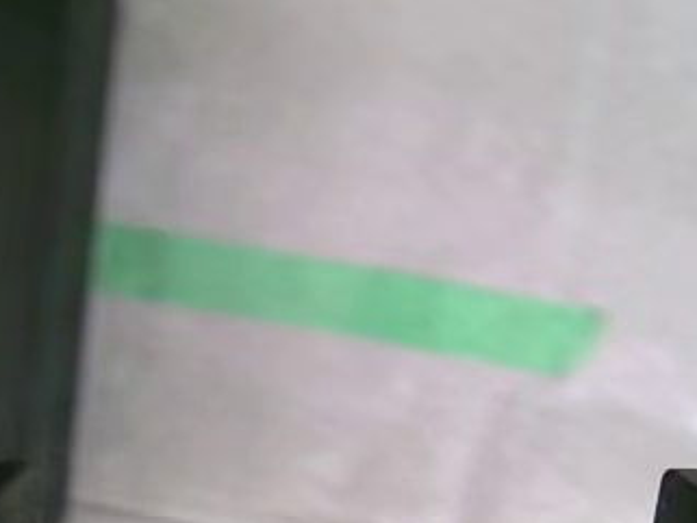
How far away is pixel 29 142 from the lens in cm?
21.9

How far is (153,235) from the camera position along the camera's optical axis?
8.86 inches

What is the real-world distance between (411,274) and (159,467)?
87 millimetres

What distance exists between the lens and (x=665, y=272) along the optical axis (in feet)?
0.770

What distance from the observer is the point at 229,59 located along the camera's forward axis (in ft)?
0.747

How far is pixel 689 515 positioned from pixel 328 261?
0.139 metres

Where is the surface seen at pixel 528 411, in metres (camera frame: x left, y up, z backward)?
(-0.049, -0.041, -0.231)

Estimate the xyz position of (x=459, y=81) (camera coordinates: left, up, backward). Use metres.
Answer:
(-0.029, 0.047, -0.232)

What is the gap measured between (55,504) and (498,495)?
0.402 feet

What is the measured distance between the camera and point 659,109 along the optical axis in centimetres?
23.6

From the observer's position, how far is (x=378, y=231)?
9.03 inches

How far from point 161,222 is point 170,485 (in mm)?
72

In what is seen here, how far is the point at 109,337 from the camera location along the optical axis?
0.224m

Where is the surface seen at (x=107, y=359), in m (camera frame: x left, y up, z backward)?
(0.066, -0.027, -0.223)

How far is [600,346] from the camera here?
0.764ft

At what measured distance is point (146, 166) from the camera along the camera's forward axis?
0.225m

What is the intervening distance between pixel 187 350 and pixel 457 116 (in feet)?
0.314

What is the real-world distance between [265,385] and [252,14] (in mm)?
99
